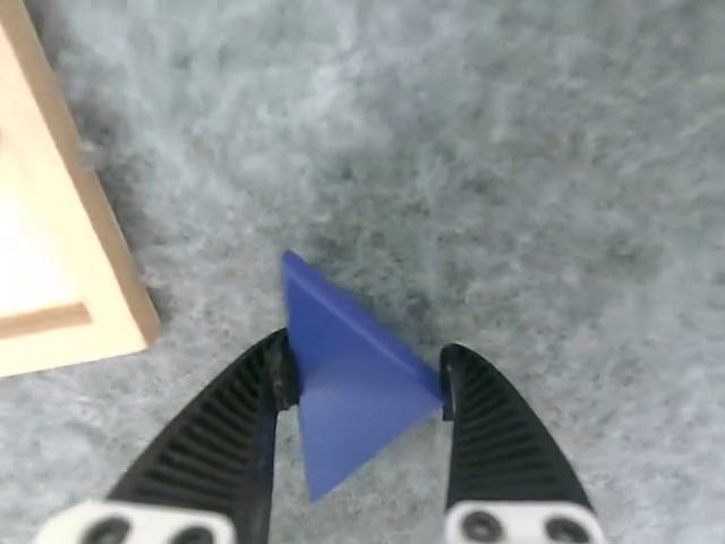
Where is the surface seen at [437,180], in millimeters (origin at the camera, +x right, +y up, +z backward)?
(18, 19, -115)

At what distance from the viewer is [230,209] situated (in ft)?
0.385

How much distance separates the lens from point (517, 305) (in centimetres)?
12.8

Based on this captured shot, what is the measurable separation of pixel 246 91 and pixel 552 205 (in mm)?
72

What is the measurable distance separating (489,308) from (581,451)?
0.056 m

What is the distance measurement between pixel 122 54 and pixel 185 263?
0.046 meters

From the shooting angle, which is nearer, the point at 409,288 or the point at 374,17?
the point at 374,17

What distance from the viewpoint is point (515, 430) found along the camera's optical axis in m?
0.095

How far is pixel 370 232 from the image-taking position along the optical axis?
120 millimetres

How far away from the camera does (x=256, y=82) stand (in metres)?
0.106

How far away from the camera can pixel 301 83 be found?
0.106m

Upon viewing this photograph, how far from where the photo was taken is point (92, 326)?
0.124 metres

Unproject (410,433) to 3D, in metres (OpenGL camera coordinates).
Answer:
(0.015, -0.047, -0.144)

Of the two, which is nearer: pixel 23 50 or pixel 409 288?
pixel 23 50

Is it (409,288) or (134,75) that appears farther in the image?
(409,288)

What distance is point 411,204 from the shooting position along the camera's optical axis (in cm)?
11.7

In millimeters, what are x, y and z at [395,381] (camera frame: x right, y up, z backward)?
(9, -26, -116)

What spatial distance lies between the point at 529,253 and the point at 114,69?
0.099 m

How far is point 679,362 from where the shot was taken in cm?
13.5

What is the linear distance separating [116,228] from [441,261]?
0.250 feet
